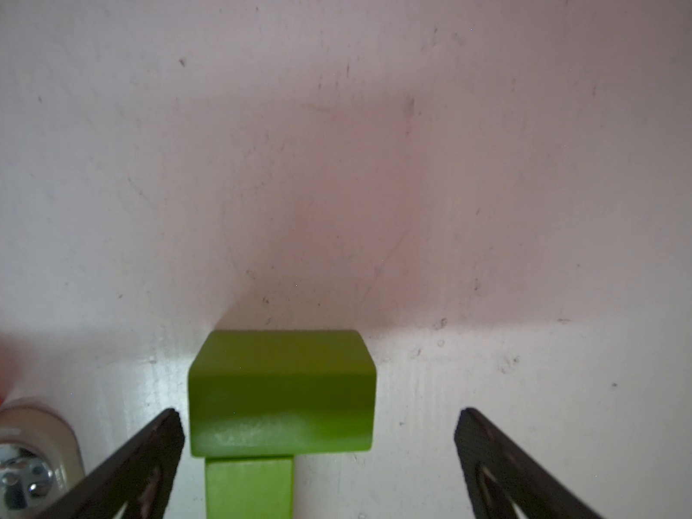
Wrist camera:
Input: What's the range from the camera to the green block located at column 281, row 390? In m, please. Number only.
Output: 0.094
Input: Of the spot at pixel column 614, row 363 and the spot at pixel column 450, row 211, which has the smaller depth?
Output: spot at pixel column 450, row 211
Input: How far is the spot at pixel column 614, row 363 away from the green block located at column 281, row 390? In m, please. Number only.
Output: 0.161
